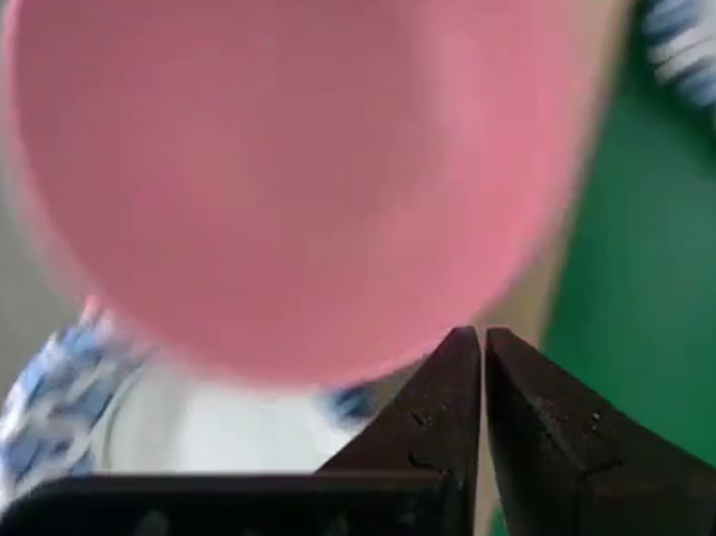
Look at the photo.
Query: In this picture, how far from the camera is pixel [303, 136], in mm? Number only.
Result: 202
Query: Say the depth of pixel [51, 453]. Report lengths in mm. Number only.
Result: 263
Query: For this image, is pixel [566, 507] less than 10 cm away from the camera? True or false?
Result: true
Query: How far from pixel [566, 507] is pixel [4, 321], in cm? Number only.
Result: 156.0
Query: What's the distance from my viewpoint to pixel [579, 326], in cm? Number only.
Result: 27.3
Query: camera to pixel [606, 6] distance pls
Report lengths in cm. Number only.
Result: 21.6
